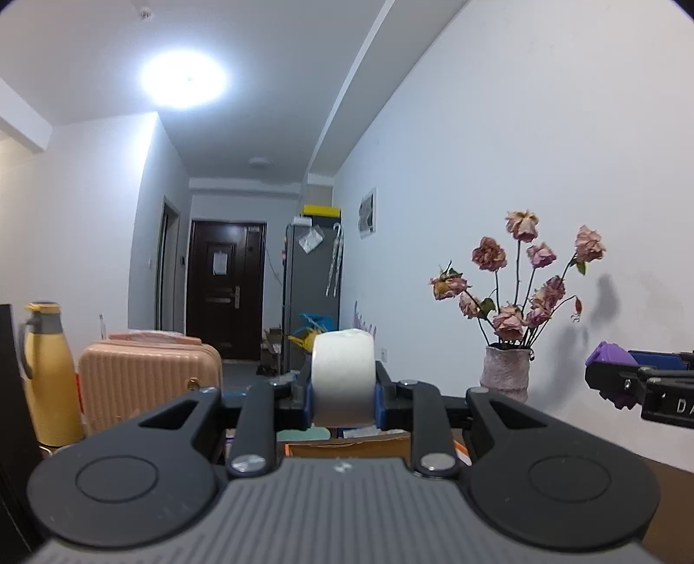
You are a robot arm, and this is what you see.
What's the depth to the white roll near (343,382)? Roughly 0.4 ft from the viewpoint.
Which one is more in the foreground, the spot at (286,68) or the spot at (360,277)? The spot at (286,68), by the look of it.
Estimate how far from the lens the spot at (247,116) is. 8.7 ft.
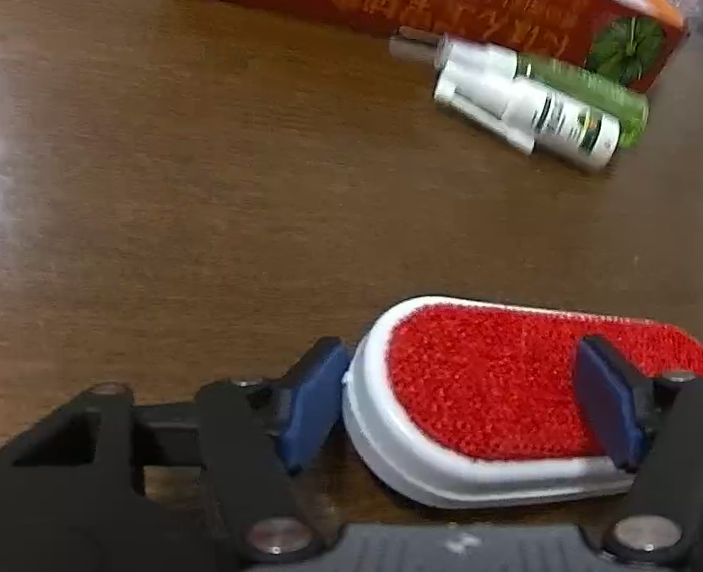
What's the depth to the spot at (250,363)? Roughly 0.6 ft from the viewpoint.
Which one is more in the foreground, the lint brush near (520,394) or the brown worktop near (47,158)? The lint brush, by the look of it.
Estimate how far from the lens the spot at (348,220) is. 0.8 ft.
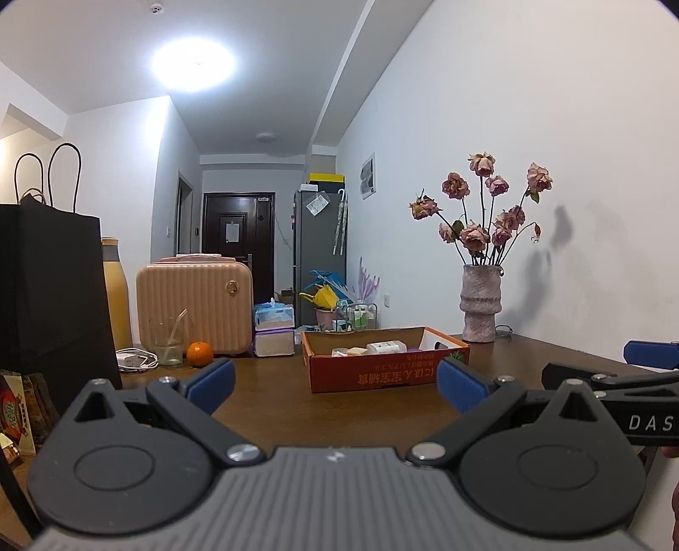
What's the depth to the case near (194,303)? Roughly 2.4 ft from the viewpoint.
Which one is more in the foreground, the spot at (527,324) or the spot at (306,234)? The spot at (527,324), by the look of it.
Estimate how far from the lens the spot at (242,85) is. 8.4 ft.
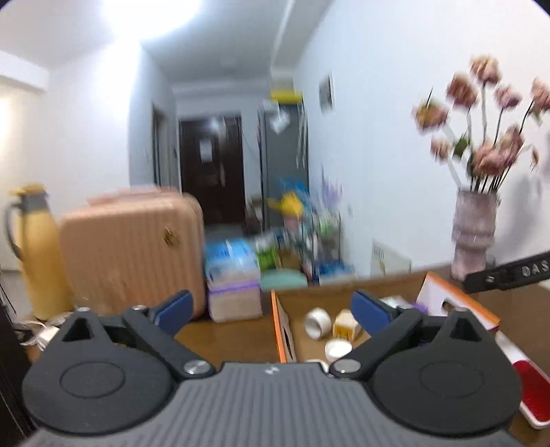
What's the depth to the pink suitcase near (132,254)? Roughly 1.4 ft from the viewpoint.
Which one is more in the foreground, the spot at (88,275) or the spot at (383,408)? The spot at (383,408), by the look of it.
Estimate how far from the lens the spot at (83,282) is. 1.3 ft.
